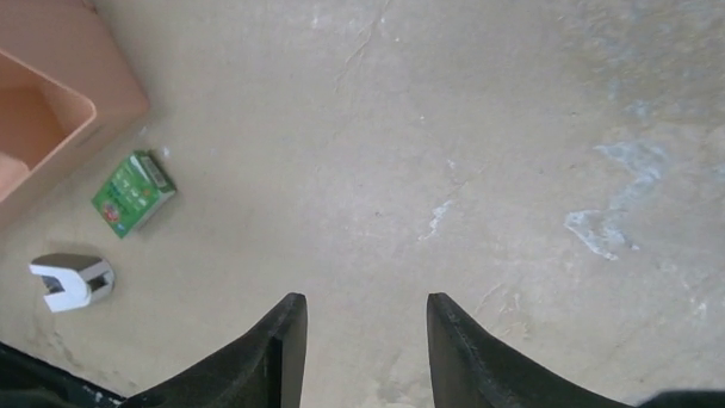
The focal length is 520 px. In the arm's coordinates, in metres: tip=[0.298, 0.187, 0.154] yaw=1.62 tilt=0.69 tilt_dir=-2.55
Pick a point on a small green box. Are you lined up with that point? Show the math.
Small green box: at (136, 190)
Where the gripper would land, going straight down: (475, 198)
Offset right in the picture ≈ -0.217 m
Offset up in the picture ≈ -0.007 m
Picture right, in the arm's axes = (cos(yaw), sin(yaw)) = (cos(1.62), sin(1.62)) = (-0.049, 0.999)
Picture up, in the arm's axes = (-sin(yaw), cos(yaw)) = (-0.999, -0.049)
Move = offset right × picture right + offset up × picture up = -0.217 × (-0.049, 0.999) + (-0.007) × (-0.999, -0.049) = (0.018, -0.216) m
New position = tip + move = (0.298, 0.187) + (0.018, -0.216) = (0.316, -0.029) m
Distance to move = √(0.018² + (-0.216)²) = 0.217 m
Lined up (within 0.02 m)? 0.217 ≥ 0.02, so no
